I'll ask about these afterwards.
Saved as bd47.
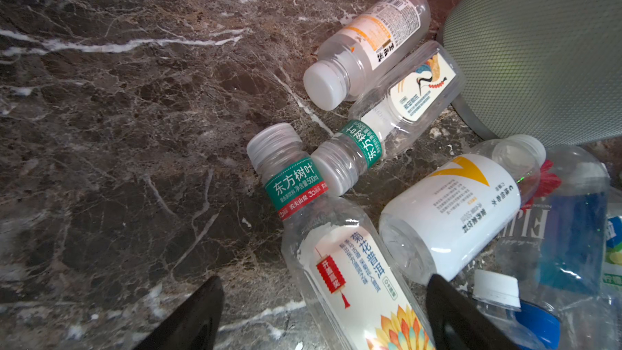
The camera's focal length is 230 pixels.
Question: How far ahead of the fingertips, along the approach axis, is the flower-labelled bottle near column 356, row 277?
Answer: That'd be 1.2 in.

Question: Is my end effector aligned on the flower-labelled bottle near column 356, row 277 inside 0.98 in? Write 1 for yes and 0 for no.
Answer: 0

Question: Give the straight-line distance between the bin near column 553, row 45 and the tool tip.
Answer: I'd put it at 10.4 in.

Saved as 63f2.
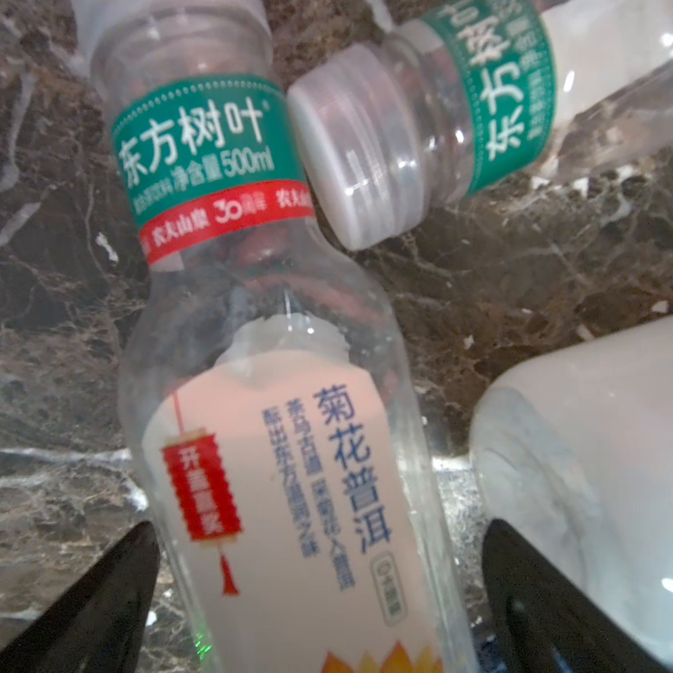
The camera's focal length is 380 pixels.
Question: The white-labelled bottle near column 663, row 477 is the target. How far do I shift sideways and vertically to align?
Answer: It needs 2.7 in right and 1.2 in up.

